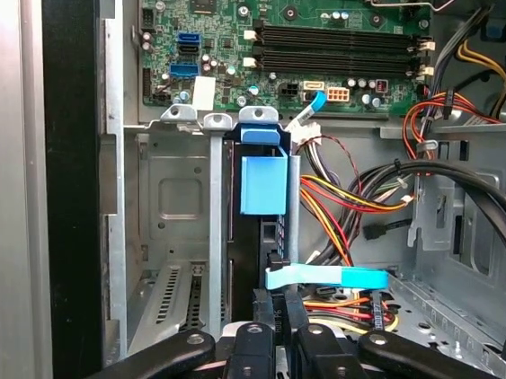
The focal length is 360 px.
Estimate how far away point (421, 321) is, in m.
0.25
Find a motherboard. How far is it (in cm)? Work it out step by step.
Location: (247, 26)
Opposite edges: (141, 32), (428, 32)
Size in the image = 428 - 141 = 287 px
Physical size ≈ 24.3 cm
Depth = focal length × physical size / size in the image = 360 × 24.3 / 287 = 30.5 cm
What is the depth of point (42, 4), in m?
0.13
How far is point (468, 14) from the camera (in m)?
0.31
